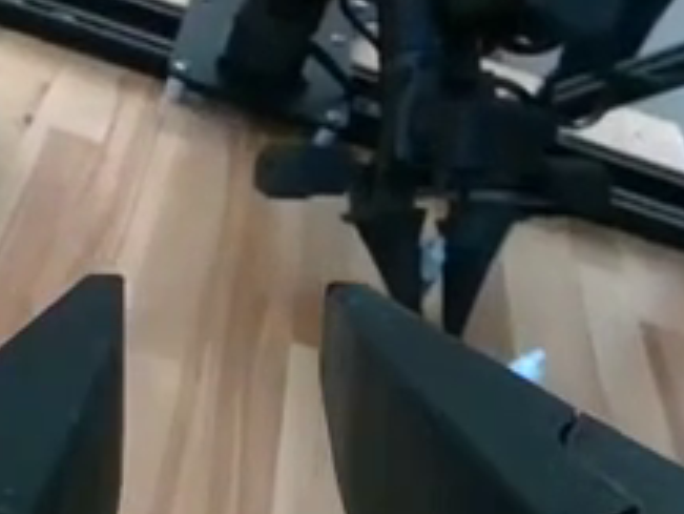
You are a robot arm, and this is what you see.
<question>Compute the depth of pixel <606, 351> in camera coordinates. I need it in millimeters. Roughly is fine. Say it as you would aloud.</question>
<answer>six hundred seventy-five millimetres</answer>
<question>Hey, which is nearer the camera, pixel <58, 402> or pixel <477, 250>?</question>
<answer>pixel <58, 402></answer>
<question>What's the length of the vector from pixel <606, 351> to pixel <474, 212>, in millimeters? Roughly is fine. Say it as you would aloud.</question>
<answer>one hundred sixty-one millimetres</answer>
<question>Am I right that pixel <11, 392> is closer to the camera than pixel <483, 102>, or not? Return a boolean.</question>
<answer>true</answer>
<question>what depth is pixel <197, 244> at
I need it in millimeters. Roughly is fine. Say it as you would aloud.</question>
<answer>five hundred ninety-nine millimetres</answer>
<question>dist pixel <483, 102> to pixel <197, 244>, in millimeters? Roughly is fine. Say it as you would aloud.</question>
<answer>one hundred eighty-three millimetres</answer>
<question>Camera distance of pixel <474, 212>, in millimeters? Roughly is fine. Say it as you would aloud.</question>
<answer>five hundred sixty-eight millimetres</answer>
